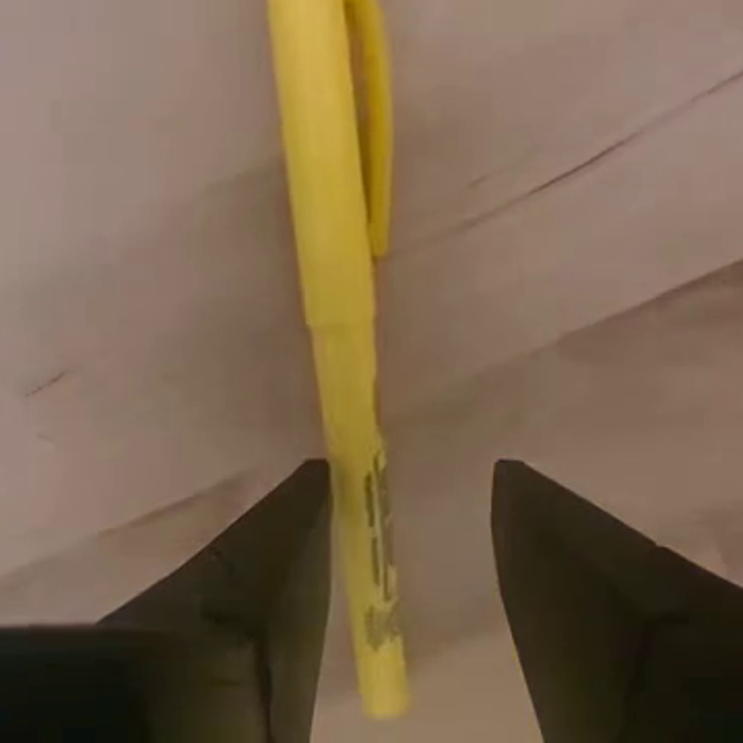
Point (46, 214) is 0.0 centimeters above the table.
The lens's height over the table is 11.3 centimeters.
